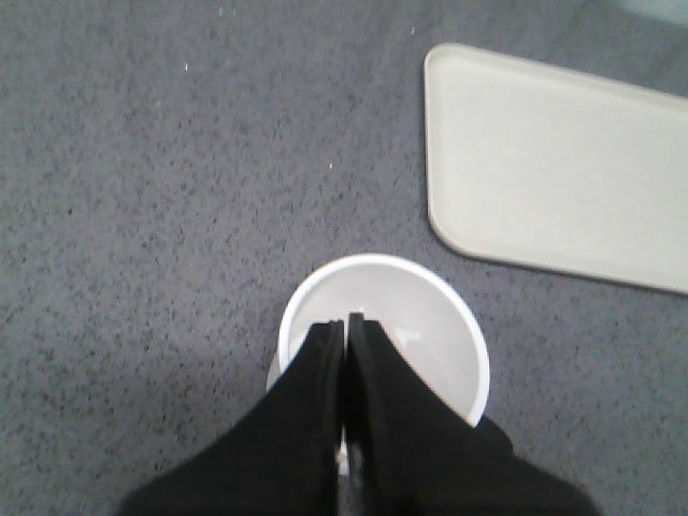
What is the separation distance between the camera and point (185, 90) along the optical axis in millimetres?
378

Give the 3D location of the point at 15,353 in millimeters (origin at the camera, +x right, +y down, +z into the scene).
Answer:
(-167, 60, 270)

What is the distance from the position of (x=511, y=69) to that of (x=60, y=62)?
1.184 feet

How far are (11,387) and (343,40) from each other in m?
0.345

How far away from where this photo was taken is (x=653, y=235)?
1.356ft

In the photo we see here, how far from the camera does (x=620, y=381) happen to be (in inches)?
13.58

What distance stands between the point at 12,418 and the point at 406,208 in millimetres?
259

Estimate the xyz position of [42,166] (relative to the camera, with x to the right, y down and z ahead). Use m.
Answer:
(-0.184, -0.041, 0.324)

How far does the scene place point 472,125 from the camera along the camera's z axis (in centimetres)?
43.1

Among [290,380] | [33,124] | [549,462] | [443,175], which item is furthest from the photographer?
[443,175]

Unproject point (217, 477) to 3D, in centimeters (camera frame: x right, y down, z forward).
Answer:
(-1.5, 2.8, 6.2)

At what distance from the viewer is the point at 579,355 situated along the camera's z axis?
34.7 centimetres

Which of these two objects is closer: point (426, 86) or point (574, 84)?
point (426, 86)

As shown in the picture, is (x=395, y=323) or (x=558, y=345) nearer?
(x=395, y=323)

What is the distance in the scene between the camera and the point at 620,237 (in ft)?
1.328

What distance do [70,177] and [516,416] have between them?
1.002ft

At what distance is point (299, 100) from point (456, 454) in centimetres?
36.0

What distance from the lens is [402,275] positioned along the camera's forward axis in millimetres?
252

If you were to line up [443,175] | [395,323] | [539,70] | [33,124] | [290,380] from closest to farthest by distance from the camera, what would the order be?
1. [290,380]
2. [395,323]
3. [33,124]
4. [443,175]
5. [539,70]

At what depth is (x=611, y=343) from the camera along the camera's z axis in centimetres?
35.8

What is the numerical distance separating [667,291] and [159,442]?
0.356m

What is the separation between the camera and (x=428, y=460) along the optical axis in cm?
6.7

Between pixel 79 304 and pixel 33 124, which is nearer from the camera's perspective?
pixel 79 304
